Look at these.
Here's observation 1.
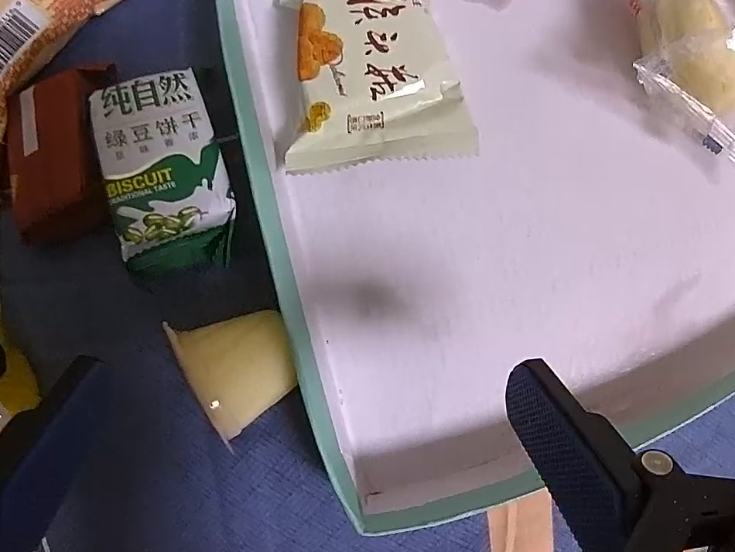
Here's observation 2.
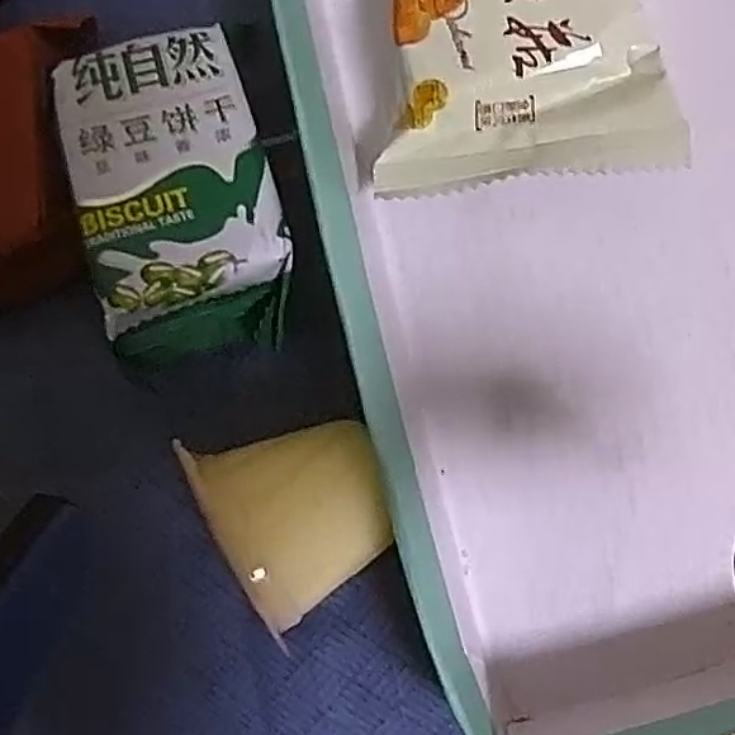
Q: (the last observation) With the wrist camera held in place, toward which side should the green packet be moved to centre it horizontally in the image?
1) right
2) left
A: 1
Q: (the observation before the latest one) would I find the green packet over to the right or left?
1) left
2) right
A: 1
